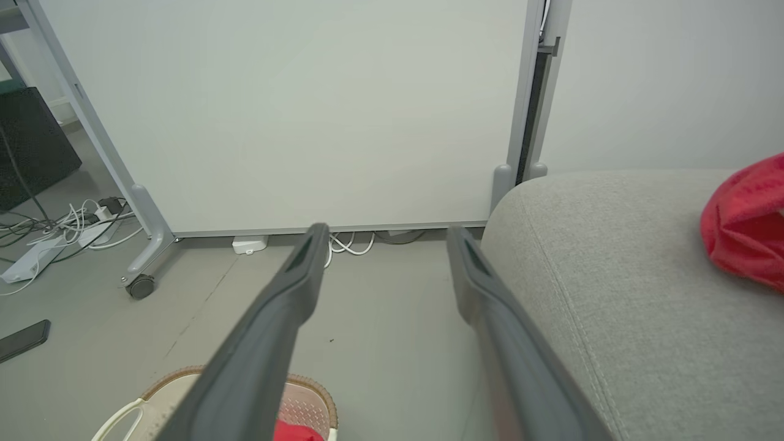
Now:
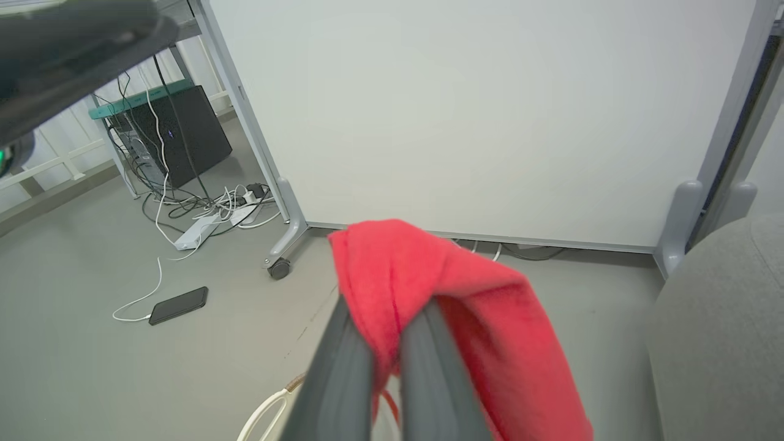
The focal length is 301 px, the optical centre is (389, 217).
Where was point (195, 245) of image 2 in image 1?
[31, 275]
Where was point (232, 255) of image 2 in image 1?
[81, 280]
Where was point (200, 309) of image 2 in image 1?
[41, 346]
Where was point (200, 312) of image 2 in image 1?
[41, 348]
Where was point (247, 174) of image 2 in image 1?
[101, 189]
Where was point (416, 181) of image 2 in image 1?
[285, 179]
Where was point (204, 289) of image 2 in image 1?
[45, 323]
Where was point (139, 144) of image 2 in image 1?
out of view
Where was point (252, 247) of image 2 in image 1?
[107, 268]
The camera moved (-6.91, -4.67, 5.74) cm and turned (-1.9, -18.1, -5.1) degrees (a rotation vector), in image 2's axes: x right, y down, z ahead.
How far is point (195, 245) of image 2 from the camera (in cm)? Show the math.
Same point in image 1: (31, 275)
Lens distortion: too large to triangulate
Depth by eye ≈ 112.8 cm
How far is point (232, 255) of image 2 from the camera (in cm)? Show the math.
Same point in image 1: (81, 280)
Lens distortion: too large to triangulate
Depth by eye ≈ 104.3 cm
